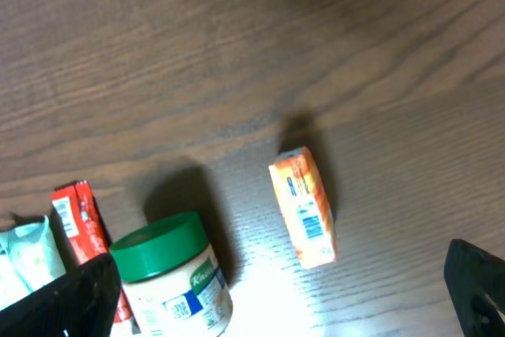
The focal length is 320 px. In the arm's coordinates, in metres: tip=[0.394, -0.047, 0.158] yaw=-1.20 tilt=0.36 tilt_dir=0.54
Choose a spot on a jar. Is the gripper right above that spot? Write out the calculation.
Jar: at (173, 283)
Spot straight below the gripper: (285, 198)
Offset right in the picture ~ -0.071 m
Offset up in the picture ~ -0.056 m
Picture right, in the arm's axes = (cos(yaw), sin(yaw)) = (cos(-1.20), sin(-1.20)) = (0.362, -0.932)
Picture up, in the arm's axes = (-sin(yaw), cos(yaw)) = (0.932, 0.362)
Move = offset right * picture right + offset up * picture up = -0.071 * (0.362, -0.932) + (-0.056) * (0.932, 0.362) = (-0.078, 0.046) m
Goal = tip + move = (0.394, -0.047) + (-0.078, 0.046) = (0.316, -0.001) m
Distance to move = sqrt((-0.078)**2 + 0.046**2) = 0.091 m
Lined up (within 0.02 m)? 0.091 >= 0.02, so no
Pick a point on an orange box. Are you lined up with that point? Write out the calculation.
Orange box: at (300, 192)
Spot straight below the gripper: (285, 198)
Offset right in the picture ~ 0.009 m
Offset up in the picture ~ 0.004 m
Picture right, in the arm's axes = (cos(yaw), sin(yaw)) = (cos(-1.20), sin(-1.20)) = (0.362, -0.932)
Picture up, in the arm's axes = (-sin(yaw), cos(yaw)) = (0.932, 0.362)
Move = offset right * picture right + offset up * picture up = 0.009 * (0.362, -0.932) + 0.004 * (0.932, 0.362) = (0.007, -0.007) m
Goal = tip + move = (0.394, -0.047) + (0.007, -0.007) = (0.401, -0.054) m
Distance to move = sqrt(0.007**2 + (-0.007)**2) = 0.010 m
Lined up (within 0.02 m)? 0.010 < 0.02, so yes
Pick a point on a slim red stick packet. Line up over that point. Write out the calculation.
Slim red stick packet: at (72, 197)
Spot straight below the gripper: (285, 198)
Offset right in the picture ~ -0.180 m
Offset up in the picture ~ -0.014 m
Picture right, in the arm's axes = (cos(yaw), sin(yaw)) = (cos(-1.20), sin(-1.20)) = (0.362, -0.932)
Picture up, in the arm's axes = (-sin(yaw), cos(yaw)) = (0.932, 0.362)
Move = offset right * picture right + offset up * picture up = -0.180 * (0.362, -0.932) + (-0.014) * (0.932, 0.362) = (-0.078, 0.163) m
Goal = tip + move = (0.394, -0.047) + (-0.078, 0.163) = (0.316, 0.116) m
Distance to move = sqrt((-0.078)**2 + 0.163**2) = 0.181 m
Lined up before moving (within 0.02 m)? 0.181 >= 0.02, so no
